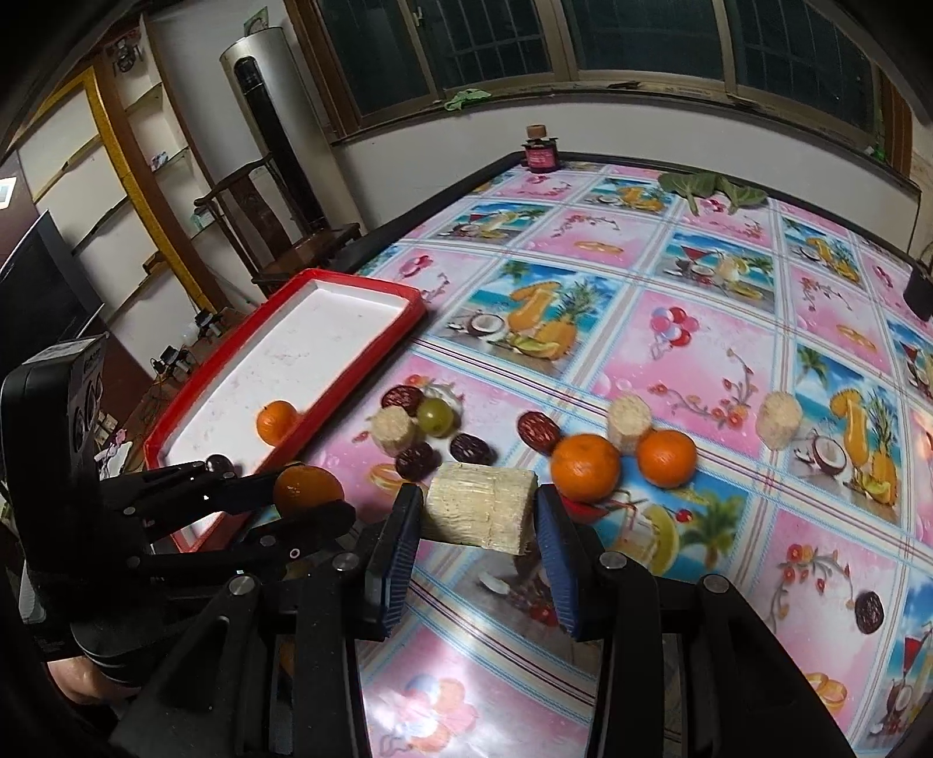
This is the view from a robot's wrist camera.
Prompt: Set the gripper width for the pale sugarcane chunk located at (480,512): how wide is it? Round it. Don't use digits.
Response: Three centimetres.

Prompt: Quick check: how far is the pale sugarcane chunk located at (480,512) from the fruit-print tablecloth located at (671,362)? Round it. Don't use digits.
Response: Nineteen centimetres.

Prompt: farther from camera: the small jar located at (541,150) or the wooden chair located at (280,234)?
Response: The wooden chair.

